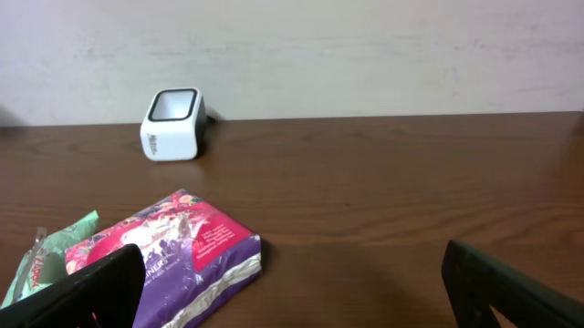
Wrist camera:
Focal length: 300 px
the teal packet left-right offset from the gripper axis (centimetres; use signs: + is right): -21
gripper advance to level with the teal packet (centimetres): 11
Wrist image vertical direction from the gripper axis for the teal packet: down
